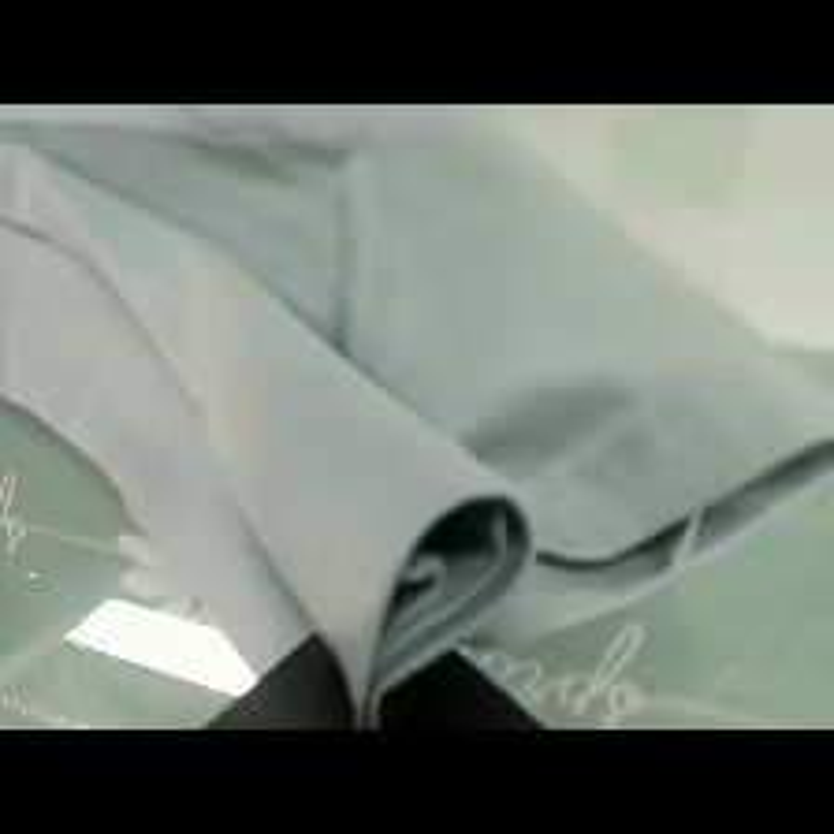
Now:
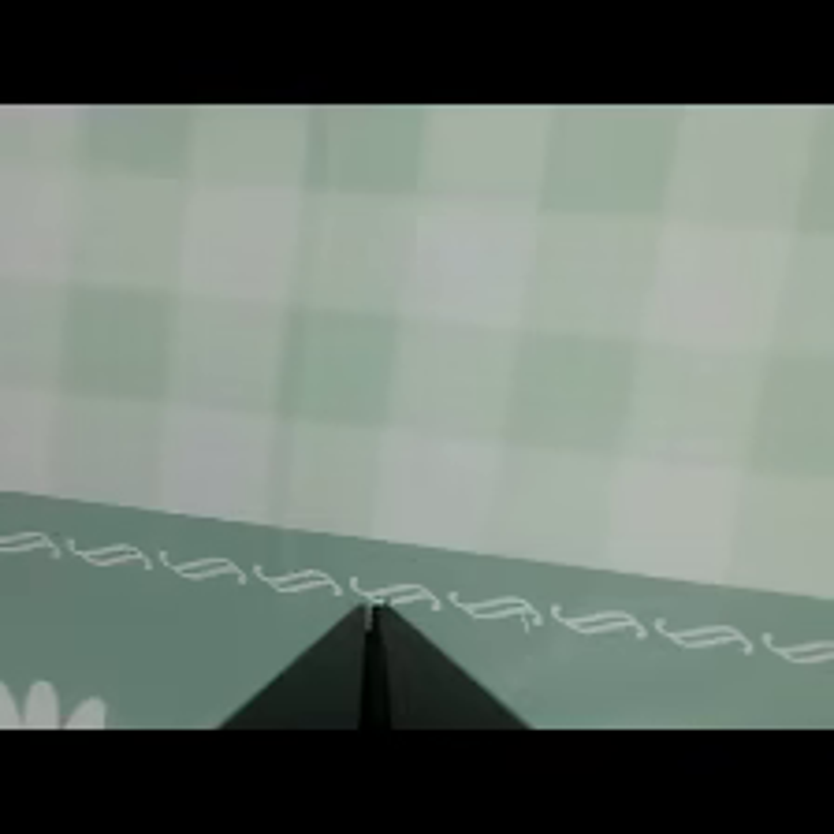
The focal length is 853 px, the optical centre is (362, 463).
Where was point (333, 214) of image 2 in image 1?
out of view
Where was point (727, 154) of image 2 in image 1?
out of view
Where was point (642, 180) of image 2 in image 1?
out of view
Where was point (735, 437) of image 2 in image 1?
out of view
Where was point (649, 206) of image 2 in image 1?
out of view
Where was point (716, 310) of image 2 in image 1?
out of view
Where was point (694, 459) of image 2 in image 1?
out of view
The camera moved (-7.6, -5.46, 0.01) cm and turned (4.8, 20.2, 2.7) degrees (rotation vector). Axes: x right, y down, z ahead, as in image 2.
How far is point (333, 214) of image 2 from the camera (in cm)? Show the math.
In image 1: out of view, so can't triangulate
Depth by eye ≈ 30.0 cm
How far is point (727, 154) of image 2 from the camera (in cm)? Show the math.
In image 1: out of view, so can't triangulate
Depth by eye ≈ 28.0 cm
